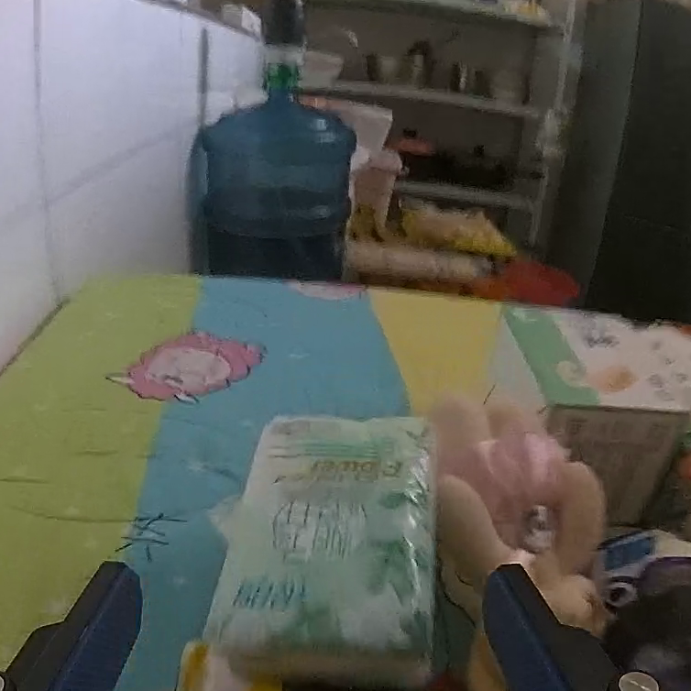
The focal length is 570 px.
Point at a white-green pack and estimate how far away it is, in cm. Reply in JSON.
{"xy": [323, 588], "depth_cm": 12.9}
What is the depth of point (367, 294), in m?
0.422
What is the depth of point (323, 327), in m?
0.373
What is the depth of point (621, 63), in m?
1.444
